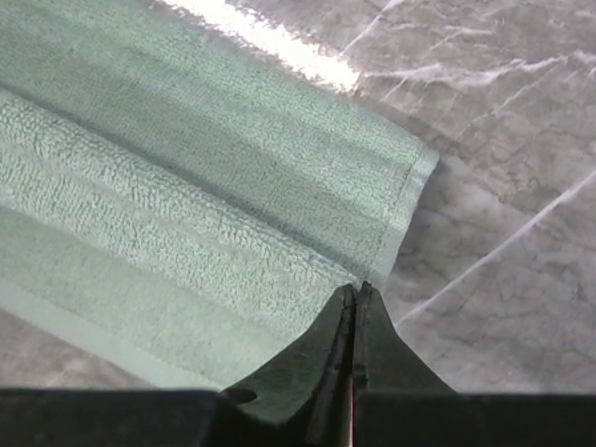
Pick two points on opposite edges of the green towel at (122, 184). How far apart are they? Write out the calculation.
Physical size ≈ 14.9 cm
Endpoints: (54, 333), (195, 29)
Apparent size = √((195 - 54)² + (333 - 29)²) = 335 px
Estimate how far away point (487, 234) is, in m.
0.223
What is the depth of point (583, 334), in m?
0.226
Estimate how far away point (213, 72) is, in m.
0.214
